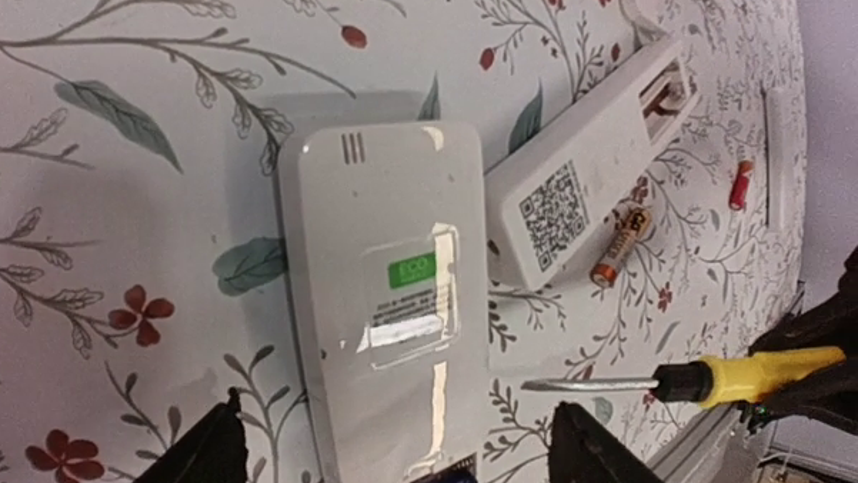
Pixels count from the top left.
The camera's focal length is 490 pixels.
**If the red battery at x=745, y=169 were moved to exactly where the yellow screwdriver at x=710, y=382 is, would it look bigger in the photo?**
Yes.

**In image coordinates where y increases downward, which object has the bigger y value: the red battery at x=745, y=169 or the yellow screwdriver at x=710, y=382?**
The yellow screwdriver.

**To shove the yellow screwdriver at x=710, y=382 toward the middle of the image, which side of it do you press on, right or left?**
Right.

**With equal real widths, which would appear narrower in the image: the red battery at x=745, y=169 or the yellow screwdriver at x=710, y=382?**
The red battery.

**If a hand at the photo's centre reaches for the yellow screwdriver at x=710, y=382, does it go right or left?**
Right.

